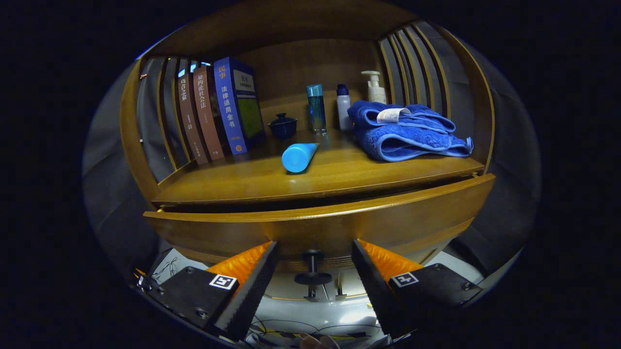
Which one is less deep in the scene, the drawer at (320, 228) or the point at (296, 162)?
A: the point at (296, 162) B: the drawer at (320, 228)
B
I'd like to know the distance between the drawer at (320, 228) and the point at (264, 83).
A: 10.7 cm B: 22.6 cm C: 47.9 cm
C
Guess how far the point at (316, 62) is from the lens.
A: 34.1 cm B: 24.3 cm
A
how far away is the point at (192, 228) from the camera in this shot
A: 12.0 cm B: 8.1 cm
A
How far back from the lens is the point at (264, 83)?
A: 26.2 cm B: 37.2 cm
B
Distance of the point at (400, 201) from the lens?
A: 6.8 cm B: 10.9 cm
B
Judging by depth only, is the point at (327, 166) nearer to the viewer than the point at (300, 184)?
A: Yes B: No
B
